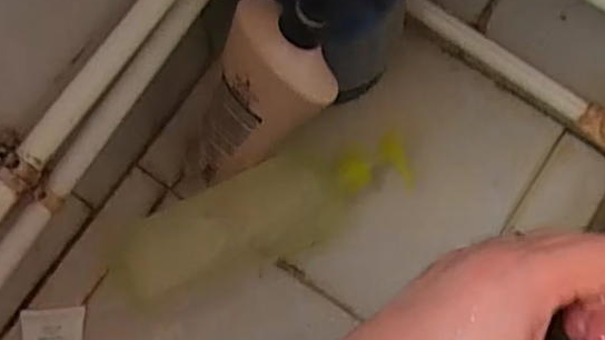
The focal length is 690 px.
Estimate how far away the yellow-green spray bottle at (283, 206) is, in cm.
60.0
